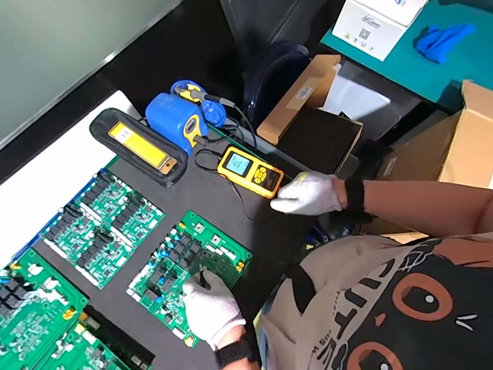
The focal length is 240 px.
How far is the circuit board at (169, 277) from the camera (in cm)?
48.4
